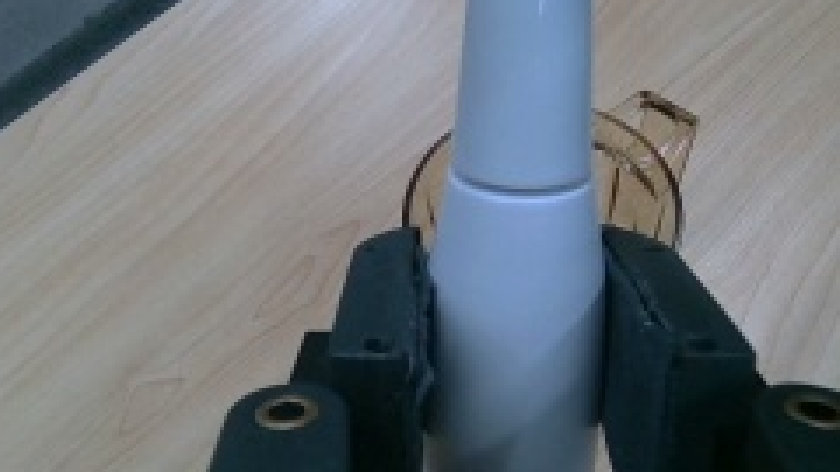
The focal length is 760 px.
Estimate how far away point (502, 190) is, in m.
0.086
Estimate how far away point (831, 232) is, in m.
0.307
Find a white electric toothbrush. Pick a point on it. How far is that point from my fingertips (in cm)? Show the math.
Where the fingertips would meet: at (495, 298), depth ≈ 11.4 cm
White electric toothbrush: at (516, 256), depth ≈ 8.7 cm
Forward = object depth - fingertip depth = 8.7 - 11.4 = -2.7 cm
Right of the fingertips ≈ 0.0 cm
Down from the fingertips ≈ -0.6 cm
Straight-line distance = sqrt(forward^2 + right^2 + down^2) = sqrt((-2.7)^2 + 0.0^2 + (-0.6)^2) = 2.8 cm
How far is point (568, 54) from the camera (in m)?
0.083
